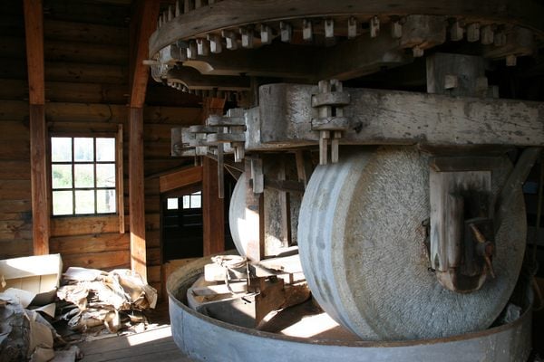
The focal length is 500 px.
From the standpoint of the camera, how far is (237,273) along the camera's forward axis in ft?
11.0

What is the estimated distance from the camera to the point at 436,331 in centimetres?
242

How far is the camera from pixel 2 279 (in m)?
5.96

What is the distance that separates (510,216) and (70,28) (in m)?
6.21

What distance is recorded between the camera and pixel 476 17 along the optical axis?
211 centimetres

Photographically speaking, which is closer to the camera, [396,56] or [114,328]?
[396,56]

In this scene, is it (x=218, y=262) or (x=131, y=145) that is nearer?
(x=218, y=262)

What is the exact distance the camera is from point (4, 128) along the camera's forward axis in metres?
6.73

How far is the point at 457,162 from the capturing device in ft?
7.62

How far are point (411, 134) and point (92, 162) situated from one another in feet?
20.1

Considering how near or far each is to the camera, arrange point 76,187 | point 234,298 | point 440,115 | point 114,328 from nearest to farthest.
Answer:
point 440,115
point 234,298
point 114,328
point 76,187

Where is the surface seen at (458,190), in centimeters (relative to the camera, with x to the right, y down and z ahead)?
(86, 4, 232)

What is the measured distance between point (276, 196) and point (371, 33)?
1.88m

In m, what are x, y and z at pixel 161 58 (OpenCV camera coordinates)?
(-0.60, -0.67, 2.75)

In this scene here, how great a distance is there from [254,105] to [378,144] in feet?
3.72

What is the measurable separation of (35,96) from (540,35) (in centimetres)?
585

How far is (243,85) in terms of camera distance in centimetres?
350

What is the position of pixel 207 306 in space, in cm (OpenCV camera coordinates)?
(-38, 74, 296)

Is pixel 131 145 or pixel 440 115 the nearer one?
pixel 440 115

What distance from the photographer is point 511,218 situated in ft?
8.72

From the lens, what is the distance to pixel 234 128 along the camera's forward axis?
239cm

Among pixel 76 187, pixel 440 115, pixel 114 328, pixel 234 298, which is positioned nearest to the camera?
pixel 440 115

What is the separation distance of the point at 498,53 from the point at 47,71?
6.13m
